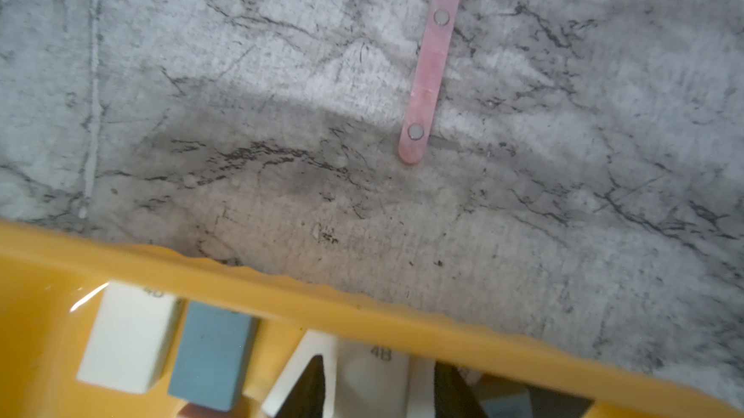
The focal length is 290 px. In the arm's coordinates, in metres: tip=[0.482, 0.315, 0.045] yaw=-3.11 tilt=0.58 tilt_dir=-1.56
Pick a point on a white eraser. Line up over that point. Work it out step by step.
White eraser: pixel (370, 400)
Going straight down, the gripper lands at: (382, 375)
Error right in the picture ≈ -0.004 m
Error up in the picture ≈ -0.007 m
Picture right, in the arm's axes = (cos(yaw), sin(yaw)) = (cos(-3.11), sin(-3.11)) = (-1.000, -0.032)
Picture up, in the arm's axes = (-sin(yaw), cos(yaw)) = (0.032, -1.000)
Move = error right × picture right + error up × picture up = -0.004 × (-1.000, -0.032) + (-0.007) × (0.032, -1.000) = (0.004, 0.007) m
Target = tip + move = (0.482, 0.315) + (0.004, 0.007) = (0.486, 0.322) m
Length of the move = √(0.004² + 0.007²) = 0.008 m
Lined up before moving (within 0.02 m)? 0.008 < 0.02, so yes
